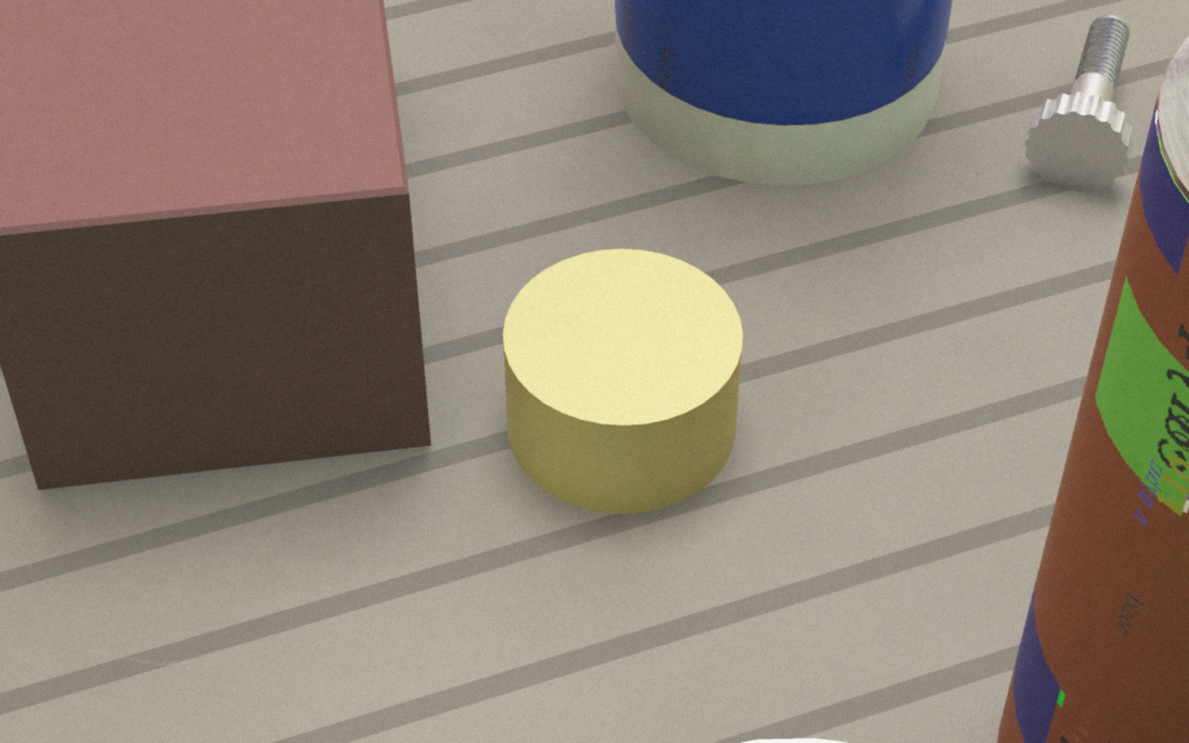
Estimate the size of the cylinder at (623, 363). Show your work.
True span ≈ 4.5 cm
Edges: (623, 249), (623, 513)
Span in pixels = 513 − 249 = 264 px
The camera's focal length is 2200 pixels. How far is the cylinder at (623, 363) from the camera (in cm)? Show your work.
Depth = focal length × true span / span in pixels = 2200 × 4.5 / 264 = 37.5 cm
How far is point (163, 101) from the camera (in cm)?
33.8
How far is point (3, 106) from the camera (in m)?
0.337
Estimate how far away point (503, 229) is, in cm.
40.4
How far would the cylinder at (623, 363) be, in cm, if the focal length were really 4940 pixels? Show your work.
Depth = focal length × true span / span in pixels = 4940 × 4.5 / 264 = 84.2 cm
